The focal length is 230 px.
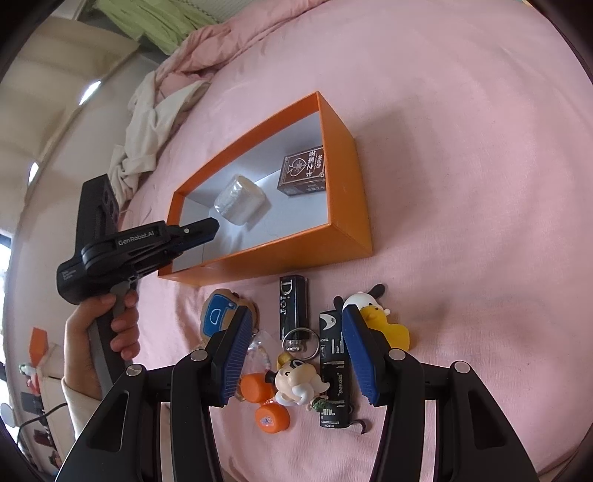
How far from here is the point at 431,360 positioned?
0.111m

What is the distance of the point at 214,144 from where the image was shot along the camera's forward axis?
16.11 inches

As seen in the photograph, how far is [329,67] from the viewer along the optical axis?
0.252 metres

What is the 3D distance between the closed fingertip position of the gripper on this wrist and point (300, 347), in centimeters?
5.0

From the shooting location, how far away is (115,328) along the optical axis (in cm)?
14.7

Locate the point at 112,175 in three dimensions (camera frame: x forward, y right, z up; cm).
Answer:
(76.5, -84.8, 36.0)

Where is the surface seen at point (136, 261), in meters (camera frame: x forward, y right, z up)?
(0.157, -0.132, -0.007)

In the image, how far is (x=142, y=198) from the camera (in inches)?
28.84

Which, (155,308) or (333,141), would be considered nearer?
(333,141)

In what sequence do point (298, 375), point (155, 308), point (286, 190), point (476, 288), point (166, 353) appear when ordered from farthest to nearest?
point (155, 308) > point (166, 353) > point (286, 190) > point (298, 375) > point (476, 288)

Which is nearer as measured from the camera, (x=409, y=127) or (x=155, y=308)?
(x=409, y=127)

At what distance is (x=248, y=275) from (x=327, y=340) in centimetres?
10.0

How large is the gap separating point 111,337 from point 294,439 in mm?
182

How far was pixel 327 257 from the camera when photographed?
0.159 m

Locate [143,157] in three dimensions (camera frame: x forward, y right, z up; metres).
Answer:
(0.724, -0.615, 0.386)

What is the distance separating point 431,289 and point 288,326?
10.5 cm

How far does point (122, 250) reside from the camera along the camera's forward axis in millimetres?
137

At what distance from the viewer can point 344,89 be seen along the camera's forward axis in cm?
22.0

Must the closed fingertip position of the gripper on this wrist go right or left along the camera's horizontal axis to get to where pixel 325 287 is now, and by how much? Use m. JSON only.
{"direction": "right", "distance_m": 0.022}

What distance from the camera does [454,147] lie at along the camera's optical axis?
12.9 cm

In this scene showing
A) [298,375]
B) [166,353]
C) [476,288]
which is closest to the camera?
[476,288]

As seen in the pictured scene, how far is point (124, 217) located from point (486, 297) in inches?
46.98

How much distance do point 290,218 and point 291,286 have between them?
0.071 m

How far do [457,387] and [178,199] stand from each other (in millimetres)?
343

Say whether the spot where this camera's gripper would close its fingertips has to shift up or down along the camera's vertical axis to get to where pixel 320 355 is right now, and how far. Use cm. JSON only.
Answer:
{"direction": "down", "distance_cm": 3.7}

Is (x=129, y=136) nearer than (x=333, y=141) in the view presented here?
No

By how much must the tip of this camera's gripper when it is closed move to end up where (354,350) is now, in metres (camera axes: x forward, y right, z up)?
(-0.039, 0.025, -0.005)
